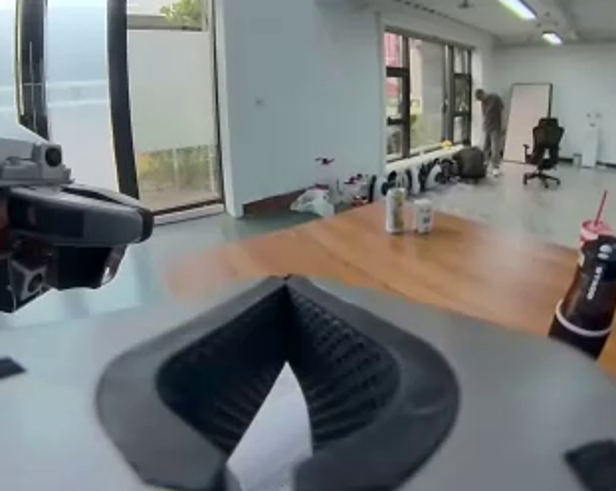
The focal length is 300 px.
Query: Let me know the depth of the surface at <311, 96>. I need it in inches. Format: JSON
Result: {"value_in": 121.8}
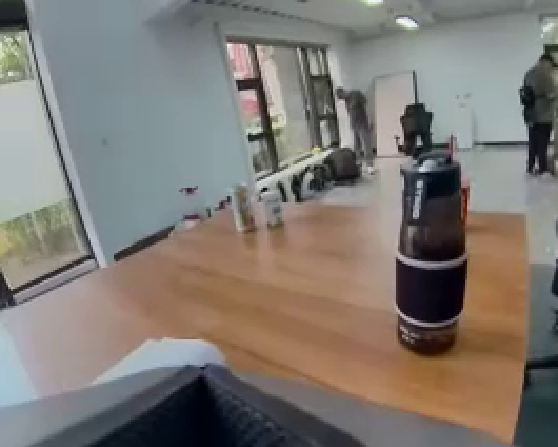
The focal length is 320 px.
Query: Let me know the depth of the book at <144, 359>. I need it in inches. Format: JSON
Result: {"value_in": 18.5}
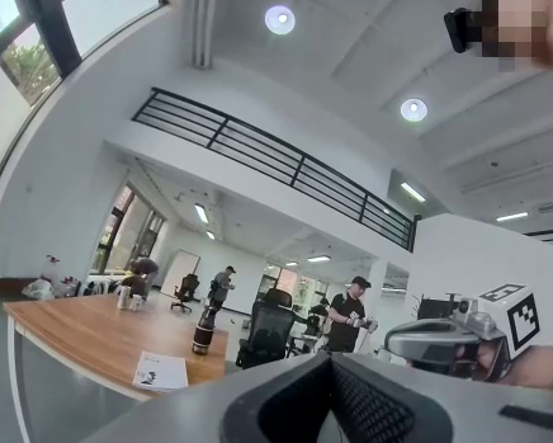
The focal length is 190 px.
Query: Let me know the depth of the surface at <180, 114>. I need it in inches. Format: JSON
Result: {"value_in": 131.0}
